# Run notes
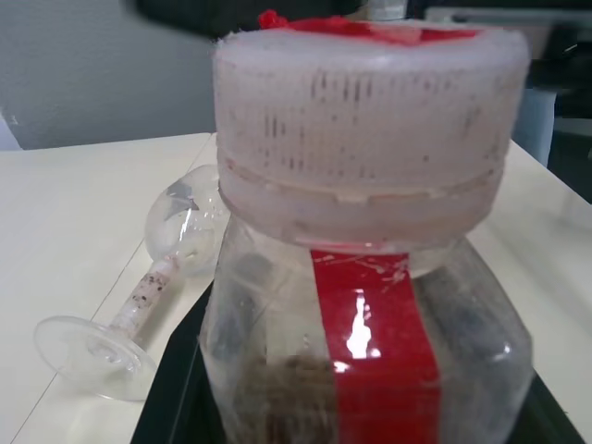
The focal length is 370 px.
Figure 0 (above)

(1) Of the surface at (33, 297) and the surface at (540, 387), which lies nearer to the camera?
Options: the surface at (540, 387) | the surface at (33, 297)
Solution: the surface at (540, 387)
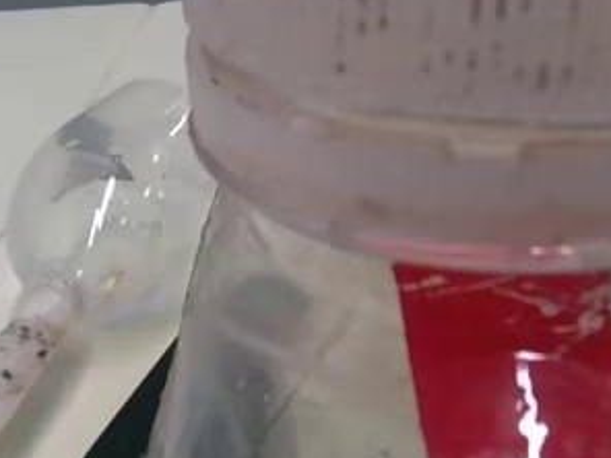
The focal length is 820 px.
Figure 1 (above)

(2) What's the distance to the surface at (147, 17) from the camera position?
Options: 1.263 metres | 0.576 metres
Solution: 0.576 metres
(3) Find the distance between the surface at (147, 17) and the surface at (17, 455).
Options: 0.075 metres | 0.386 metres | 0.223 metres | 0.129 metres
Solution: 0.386 metres
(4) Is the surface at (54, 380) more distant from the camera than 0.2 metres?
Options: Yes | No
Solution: Yes
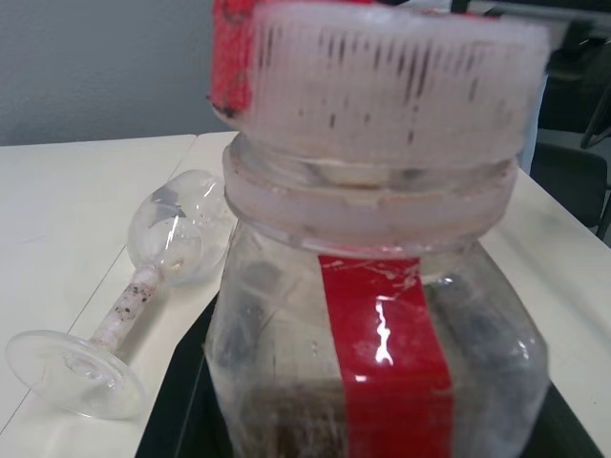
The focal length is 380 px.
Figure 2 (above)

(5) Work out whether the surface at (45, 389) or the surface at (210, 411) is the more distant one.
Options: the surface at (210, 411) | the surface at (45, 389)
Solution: the surface at (45, 389)
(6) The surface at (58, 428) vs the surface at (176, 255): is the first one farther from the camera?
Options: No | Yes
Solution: No
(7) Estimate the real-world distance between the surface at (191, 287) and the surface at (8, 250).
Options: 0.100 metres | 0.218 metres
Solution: 0.218 metres
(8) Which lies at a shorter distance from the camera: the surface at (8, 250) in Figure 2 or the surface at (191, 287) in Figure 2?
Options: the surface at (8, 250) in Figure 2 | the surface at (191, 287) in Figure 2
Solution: the surface at (191, 287) in Figure 2
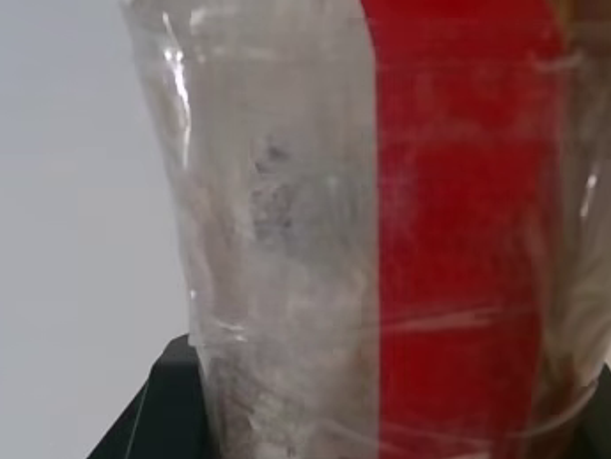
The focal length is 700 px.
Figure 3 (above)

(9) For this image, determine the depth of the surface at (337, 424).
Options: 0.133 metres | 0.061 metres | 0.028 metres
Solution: 0.061 metres
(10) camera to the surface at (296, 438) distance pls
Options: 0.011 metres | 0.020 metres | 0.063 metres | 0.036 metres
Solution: 0.063 metres
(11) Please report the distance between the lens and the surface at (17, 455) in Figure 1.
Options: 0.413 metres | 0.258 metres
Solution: 0.258 metres
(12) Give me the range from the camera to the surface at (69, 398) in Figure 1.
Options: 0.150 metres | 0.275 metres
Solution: 0.275 metres
